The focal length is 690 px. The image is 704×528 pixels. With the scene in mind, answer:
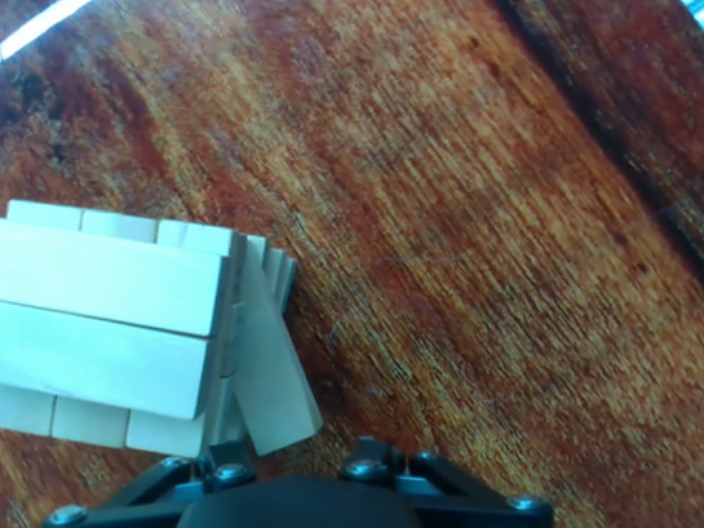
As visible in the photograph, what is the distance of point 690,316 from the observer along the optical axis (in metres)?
0.303

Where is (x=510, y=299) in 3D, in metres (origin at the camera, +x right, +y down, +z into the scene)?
(0.069, 0.015, 0.307)

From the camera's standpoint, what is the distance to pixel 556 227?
306 millimetres

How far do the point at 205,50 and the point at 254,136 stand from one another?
0.150ft

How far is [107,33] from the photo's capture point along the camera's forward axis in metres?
0.315

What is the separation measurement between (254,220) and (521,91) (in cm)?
12.9

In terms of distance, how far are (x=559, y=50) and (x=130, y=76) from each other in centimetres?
19.1

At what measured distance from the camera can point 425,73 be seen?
30.8 centimetres

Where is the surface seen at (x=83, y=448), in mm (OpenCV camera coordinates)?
(-123, 85, 313)

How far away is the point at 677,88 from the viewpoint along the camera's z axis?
0.304 m

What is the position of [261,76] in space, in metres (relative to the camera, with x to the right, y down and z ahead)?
(-0.041, -0.085, 0.312)

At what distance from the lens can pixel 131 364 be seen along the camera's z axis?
21.0 centimetres

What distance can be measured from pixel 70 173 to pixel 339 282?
0.135m

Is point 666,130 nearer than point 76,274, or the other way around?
point 76,274

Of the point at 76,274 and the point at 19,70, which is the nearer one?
the point at 76,274

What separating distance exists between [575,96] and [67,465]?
0.280 meters

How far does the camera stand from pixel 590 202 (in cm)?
30.5

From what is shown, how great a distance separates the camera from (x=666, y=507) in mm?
303

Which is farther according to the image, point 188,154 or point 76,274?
point 188,154

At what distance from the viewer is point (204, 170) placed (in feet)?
1.026

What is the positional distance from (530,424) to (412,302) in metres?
0.072
